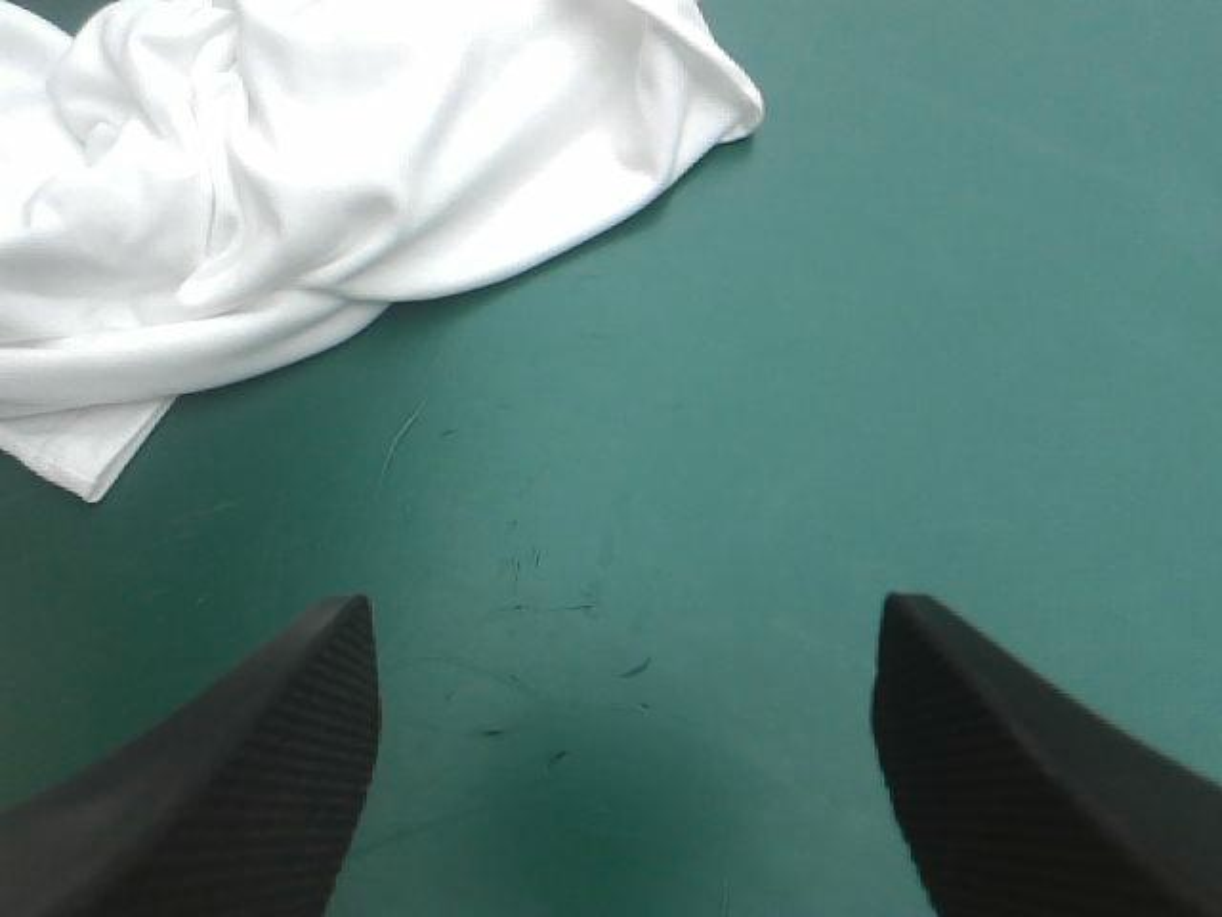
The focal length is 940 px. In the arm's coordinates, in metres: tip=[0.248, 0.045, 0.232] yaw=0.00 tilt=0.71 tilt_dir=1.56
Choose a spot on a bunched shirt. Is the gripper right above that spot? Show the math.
Bunched shirt: pixel (365, 172)
Where the gripper would land: (602, 717)
Error right in the picture ≈ -0.070 m
Error up in the picture ≈ 0.141 m
Picture right, in the arm's axes = (cos(yaw), sin(yaw)) = (cos(0.00), sin(0.00)) = (1.000, 0.000)
Picture up, in the arm's axes = (-sin(yaw), cos(yaw)) = (0.000, 1.000)
Move = error right × picture right + error up × picture up = -0.070 × (1.000, 0.000) + 0.141 × (0.000, 1.000) = (-0.070, 0.141) m
Goal = tip + move = (0.248, 0.045) + (-0.070, 0.141) = (0.178, 0.186) m
Distance to move = √((-0.070)² + 0.141²) = 0.157 m
Lined up (within 0.02 m)? 0.157 ≥ 0.02, so no
